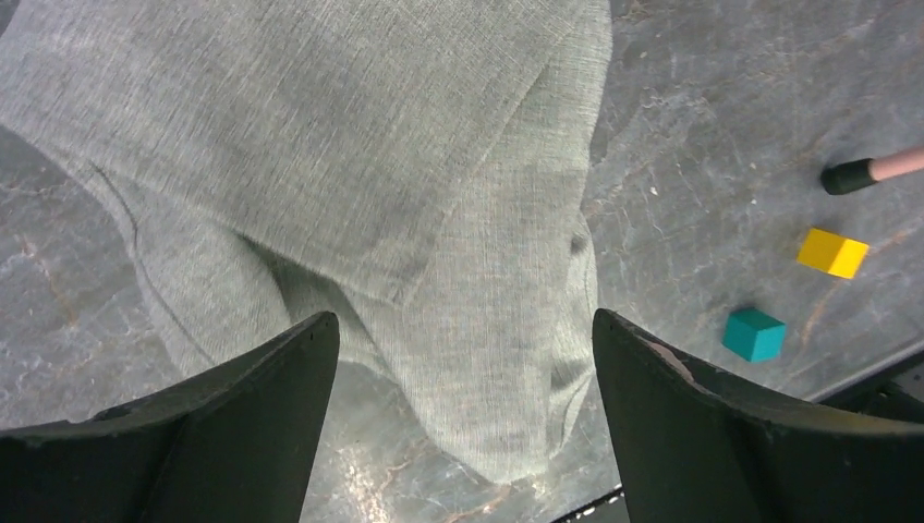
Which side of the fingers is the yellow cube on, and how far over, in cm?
24.4cm to the right.
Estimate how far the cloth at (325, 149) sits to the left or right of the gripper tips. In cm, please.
5.4cm to the left.
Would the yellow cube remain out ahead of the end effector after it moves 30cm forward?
Nope.
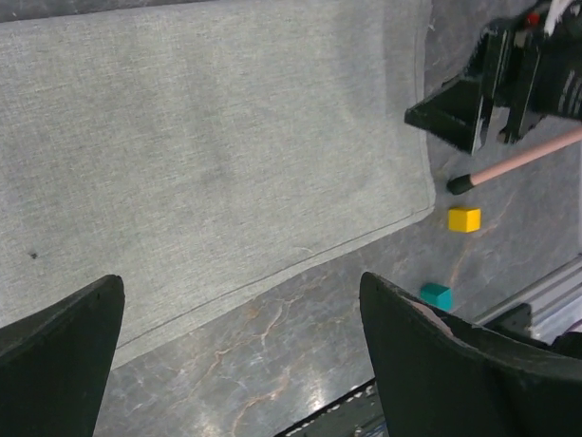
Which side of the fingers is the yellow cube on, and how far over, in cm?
26.2cm to the right.
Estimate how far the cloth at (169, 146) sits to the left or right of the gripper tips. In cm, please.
5.5cm to the left.
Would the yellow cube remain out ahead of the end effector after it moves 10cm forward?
Yep.
